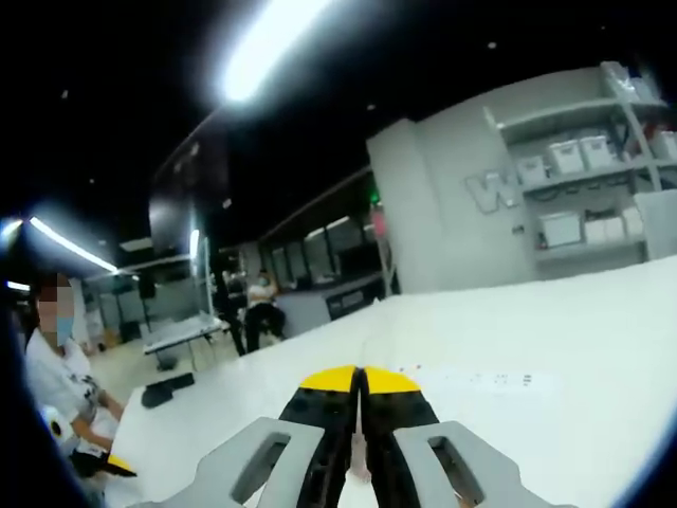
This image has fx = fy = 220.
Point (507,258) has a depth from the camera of 185.1cm.
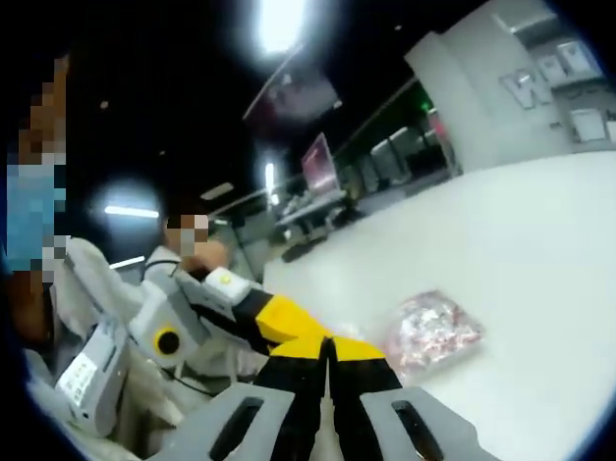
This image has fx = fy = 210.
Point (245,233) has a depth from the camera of 398.5cm.
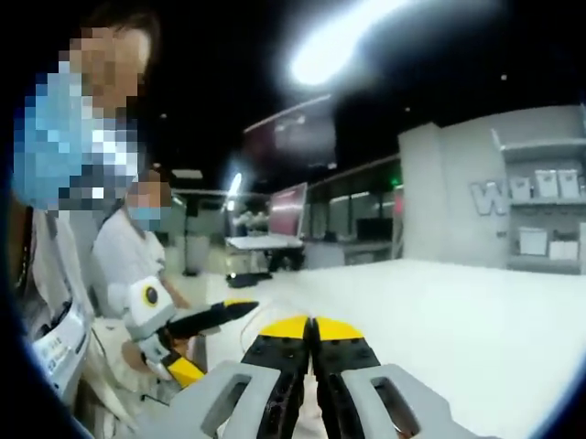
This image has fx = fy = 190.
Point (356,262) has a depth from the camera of 245.4cm.
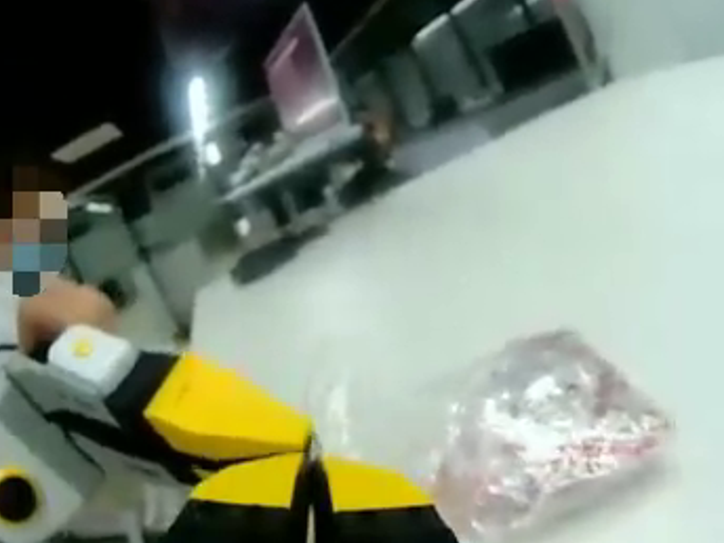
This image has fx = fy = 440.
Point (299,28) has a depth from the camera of 71.8cm.
